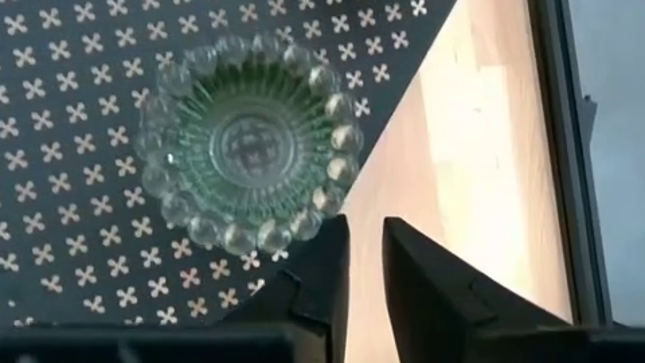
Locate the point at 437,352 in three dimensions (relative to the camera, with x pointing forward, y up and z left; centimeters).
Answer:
(7.2, -2.8, -1.9)

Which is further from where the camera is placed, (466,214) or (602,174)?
(602,174)

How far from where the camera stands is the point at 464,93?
12.81 inches

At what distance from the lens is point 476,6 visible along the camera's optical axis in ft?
1.066

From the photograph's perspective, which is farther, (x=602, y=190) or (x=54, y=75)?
(x=602, y=190)

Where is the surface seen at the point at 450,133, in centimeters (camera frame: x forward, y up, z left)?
(32.4, 3.6, -9.7)

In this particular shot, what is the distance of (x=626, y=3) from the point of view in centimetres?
130.9

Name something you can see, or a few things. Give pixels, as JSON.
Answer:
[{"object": "candle stick holder", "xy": [249, 143]}]

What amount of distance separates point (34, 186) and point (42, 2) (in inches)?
2.56

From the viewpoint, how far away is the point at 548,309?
34.5 cm

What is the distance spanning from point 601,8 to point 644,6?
0.535 feet

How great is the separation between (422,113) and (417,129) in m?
0.013

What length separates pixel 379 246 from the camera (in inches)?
12.48

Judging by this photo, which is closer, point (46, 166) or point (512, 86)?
point (46, 166)

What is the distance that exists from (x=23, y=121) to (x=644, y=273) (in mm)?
1689

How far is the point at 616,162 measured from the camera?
4.351ft

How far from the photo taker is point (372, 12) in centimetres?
17.3

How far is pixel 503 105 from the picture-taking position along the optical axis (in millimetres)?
332
